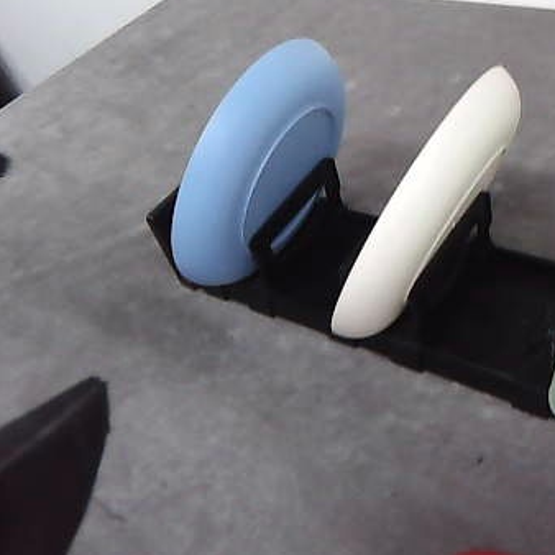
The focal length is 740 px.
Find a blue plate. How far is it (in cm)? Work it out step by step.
Position in the image: (278, 123)
Endpoints: (179, 267), (329, 55)
Apparent span = √((329 - 179)² + (267 - 55)²) = 260 px
True span ≈ 18.0 cm
Distance = focal length · true span / apparent span = 740 · 18.0 / 260 = 51.2 cm
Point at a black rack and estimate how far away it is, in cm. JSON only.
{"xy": [486, 322], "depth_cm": 51.7}
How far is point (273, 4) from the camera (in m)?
0.990
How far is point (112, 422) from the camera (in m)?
0.530
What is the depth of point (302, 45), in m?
0.505
